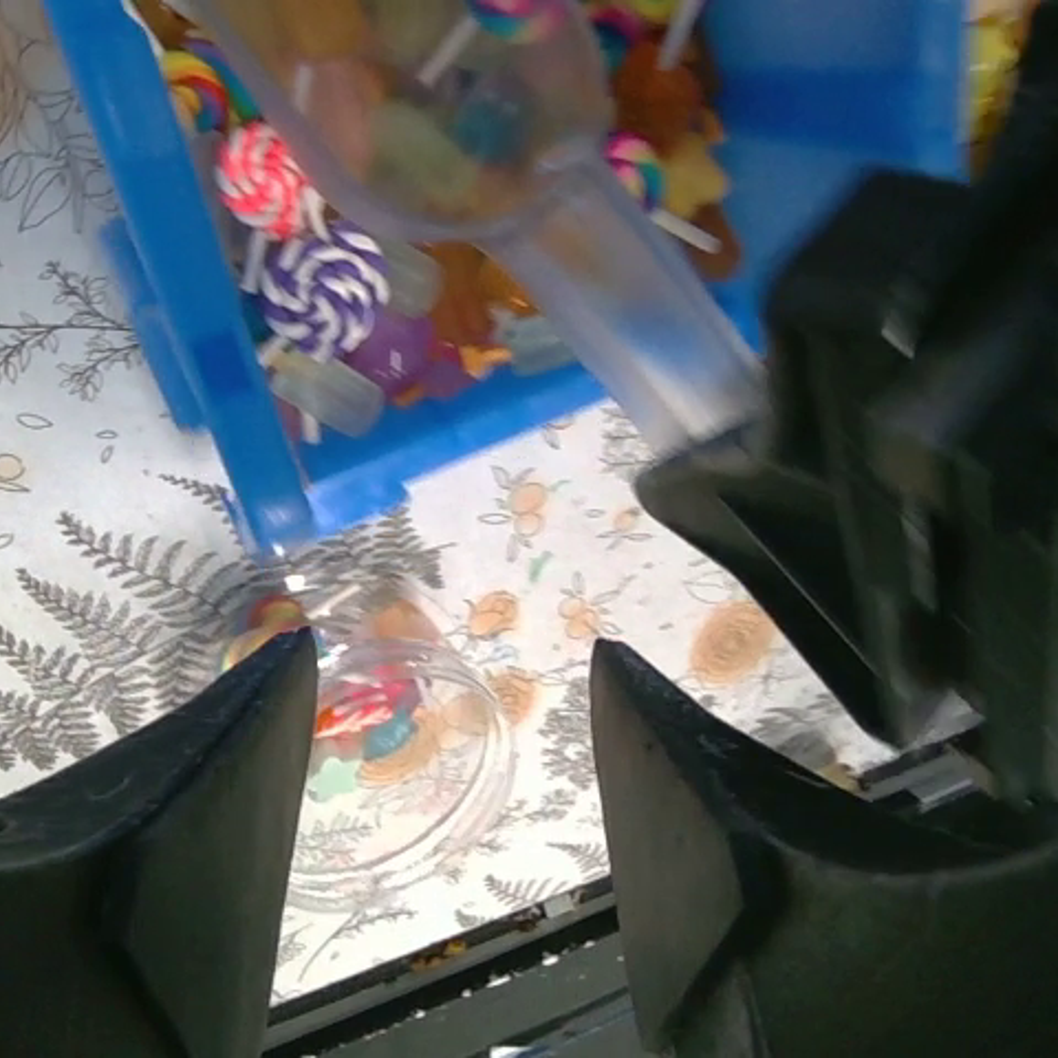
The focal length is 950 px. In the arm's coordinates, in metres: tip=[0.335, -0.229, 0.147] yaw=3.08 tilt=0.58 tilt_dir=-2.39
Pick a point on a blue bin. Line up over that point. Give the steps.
Blue bin: pixel (845, 67)
Spot straight below the gripper: (246, 401)
Error right in the picture ≈ 0.100 m
Error up in the picture ≈ 0.084 m
Picture right, in the arm's axes = (cos(yaw), sin(yaw)) = (cos(3.08), sin(3.08)) = (-0.998, 0.062)
Picture up, in the arm's axes = (-sin(yaw), cos(yaw)) = (-0.062, -0.998)
Move = error right · picture right + error up · picture up = 0.100 · (-0.998, 0.062) + 0.084 · (-0.062, -0.998) = (-0.105, -0.078) m
Goal = tip + move = (0.335, -0.229) + (-0.105, -0.078) = (0.230, -0.307) m
Length of the move = √((-0.105)² + (-0.078)²) = 0.131 m
Lined up to begin with (within 0.02 m)? 0.131 ≥ 0.02, so no
